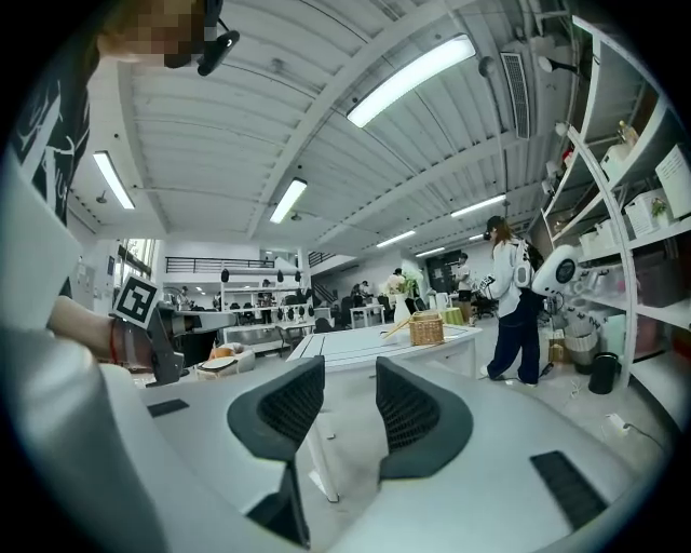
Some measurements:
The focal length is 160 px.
(1) In this picture, how far from the camera is the spot at pixel 415,248 in m?
Solution: 5.55
(2) Report the depth value at the spot at pixel 439,354. (in m)
Solution: 0.54
(3) Give me the depth of the spot at pixel 434,242. (in m)
Solution: 5.18
(4) Tell me the distance from the viewpoint to the spot at pixel 293,246. (in m)
Solution: 4.59
(5) What is the depth value of the spot at pixel 376,134 in m?
Solution: 1.68
